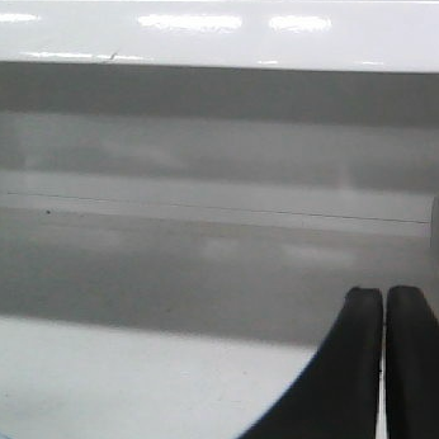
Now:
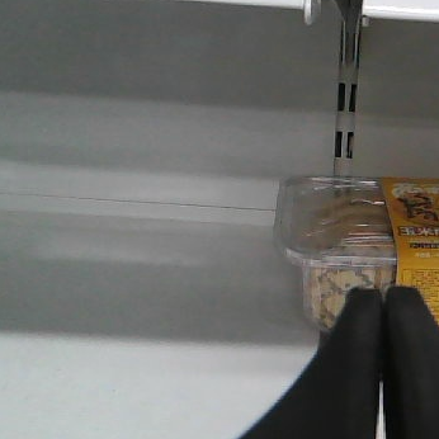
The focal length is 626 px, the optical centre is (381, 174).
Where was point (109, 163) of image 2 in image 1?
[277, 179]
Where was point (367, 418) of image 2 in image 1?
on the gripper
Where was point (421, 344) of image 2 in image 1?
on the gripper
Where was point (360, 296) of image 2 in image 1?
on the gripper
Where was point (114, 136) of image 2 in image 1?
[281, 155]
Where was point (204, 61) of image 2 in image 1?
[360, 84]
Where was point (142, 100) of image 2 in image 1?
[305, 122]
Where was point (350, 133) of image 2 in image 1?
out of view
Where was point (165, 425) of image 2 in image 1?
hidden
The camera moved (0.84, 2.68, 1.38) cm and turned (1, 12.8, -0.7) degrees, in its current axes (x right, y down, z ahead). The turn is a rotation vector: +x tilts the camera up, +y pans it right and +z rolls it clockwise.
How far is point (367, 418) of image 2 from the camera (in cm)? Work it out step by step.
In image 1: it moves with the camera, so can't triangulate
Depth by eye ≈ 7.5 cm
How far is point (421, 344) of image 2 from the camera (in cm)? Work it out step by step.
In image 1: it moves with the camera, so can't triangulate
Depth by eye ≈ 9.3 cm
